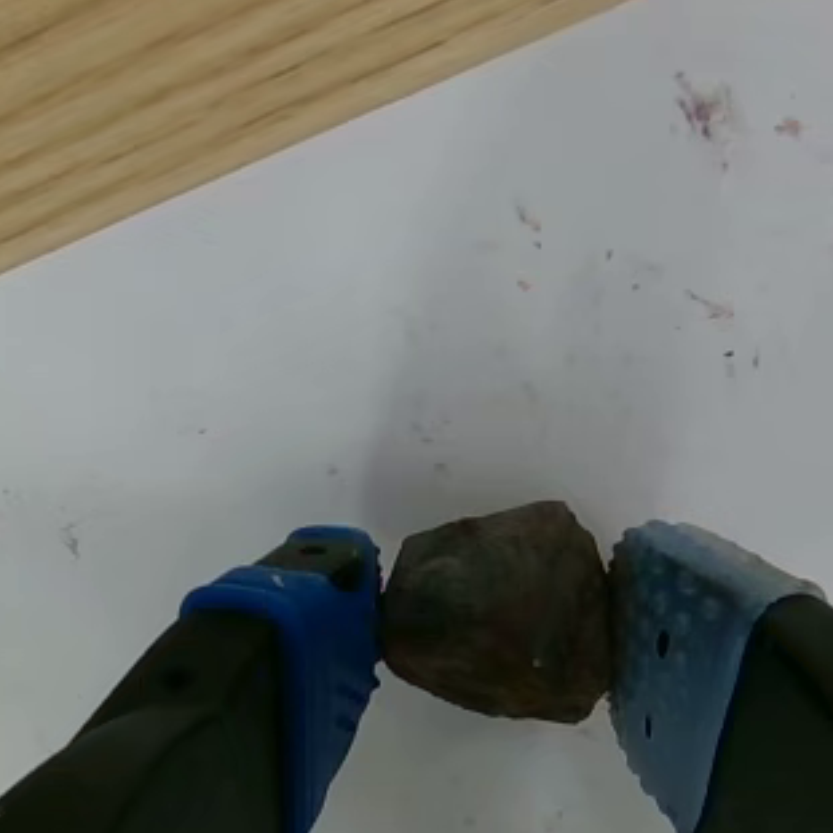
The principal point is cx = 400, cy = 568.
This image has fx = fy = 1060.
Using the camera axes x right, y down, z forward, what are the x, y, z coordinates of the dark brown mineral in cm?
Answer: (1.1, 0.6, 12.2)
